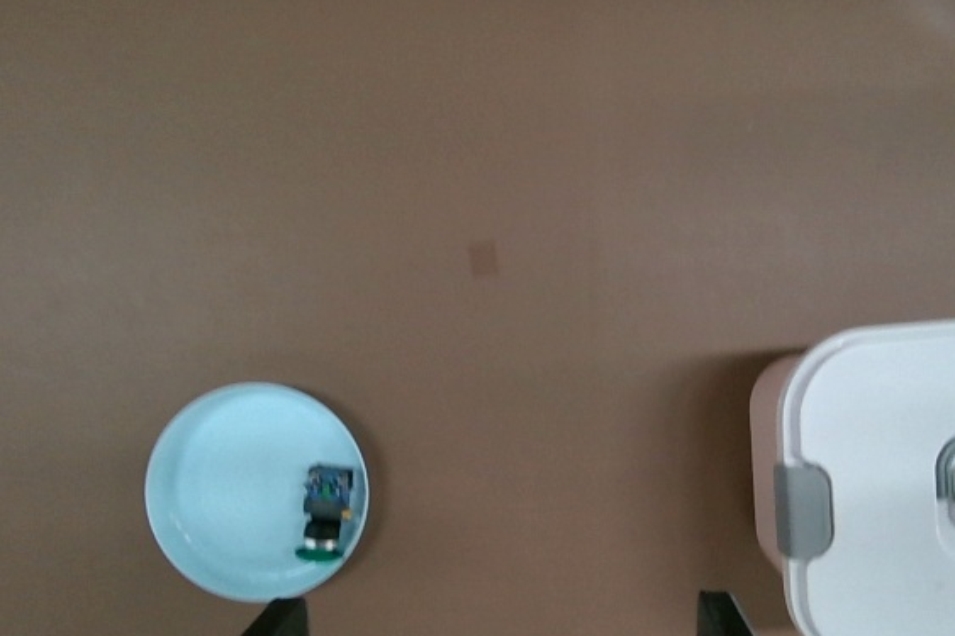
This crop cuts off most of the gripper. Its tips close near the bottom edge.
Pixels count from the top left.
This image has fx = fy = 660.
- How far do I need to slide sideways to line up with the white container at pixel x=921, y=497?
- right: 10.6 in
- Quick check: fingertips to the white container at pixel x=921, y=497, along the approach axis, how far?
- 11.2 in
